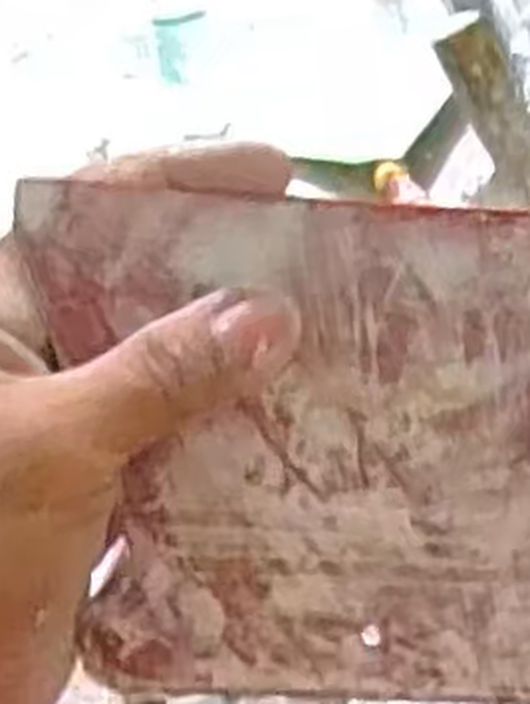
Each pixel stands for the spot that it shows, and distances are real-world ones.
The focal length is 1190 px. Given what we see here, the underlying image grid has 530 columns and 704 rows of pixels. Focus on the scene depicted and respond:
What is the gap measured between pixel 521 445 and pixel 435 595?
42 mm

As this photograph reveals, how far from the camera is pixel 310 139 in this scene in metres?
0.92

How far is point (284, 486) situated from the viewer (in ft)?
0.93

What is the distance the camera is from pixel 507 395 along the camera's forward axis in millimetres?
282

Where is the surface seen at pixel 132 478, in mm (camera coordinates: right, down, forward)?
(-31, 30, 283)

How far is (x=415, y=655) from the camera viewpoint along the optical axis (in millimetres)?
284

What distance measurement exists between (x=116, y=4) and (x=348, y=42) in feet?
0.67

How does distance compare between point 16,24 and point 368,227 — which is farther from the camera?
point 16,24

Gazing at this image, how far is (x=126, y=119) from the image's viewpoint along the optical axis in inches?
37.34

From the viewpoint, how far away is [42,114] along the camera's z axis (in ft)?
3.11

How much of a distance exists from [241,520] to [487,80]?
436 mm

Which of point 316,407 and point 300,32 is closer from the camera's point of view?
point 316,407

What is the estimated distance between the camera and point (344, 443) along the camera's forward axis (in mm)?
283

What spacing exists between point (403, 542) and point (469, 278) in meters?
0.07

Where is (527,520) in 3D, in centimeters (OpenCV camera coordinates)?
(6.4, 4.1, 28.3)

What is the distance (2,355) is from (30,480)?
44mm

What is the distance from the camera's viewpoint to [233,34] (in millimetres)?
997

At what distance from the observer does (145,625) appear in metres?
0.29

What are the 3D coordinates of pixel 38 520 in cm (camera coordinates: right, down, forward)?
(-4.5, 3.4, 24.0)

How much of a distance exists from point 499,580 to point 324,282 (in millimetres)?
84

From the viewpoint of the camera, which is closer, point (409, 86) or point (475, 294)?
point (475, 294)
